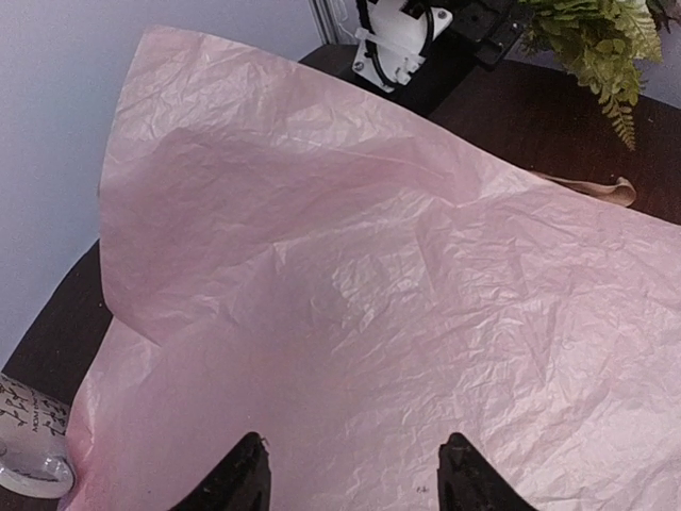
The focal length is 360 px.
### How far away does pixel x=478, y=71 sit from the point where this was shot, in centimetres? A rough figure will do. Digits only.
43

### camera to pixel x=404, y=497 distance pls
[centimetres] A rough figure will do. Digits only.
18

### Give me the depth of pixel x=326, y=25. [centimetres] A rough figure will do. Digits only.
63

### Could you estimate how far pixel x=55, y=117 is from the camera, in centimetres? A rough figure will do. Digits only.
35

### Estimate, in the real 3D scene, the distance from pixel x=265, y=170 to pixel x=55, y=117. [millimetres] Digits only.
396

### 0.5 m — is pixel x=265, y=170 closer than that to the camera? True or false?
True

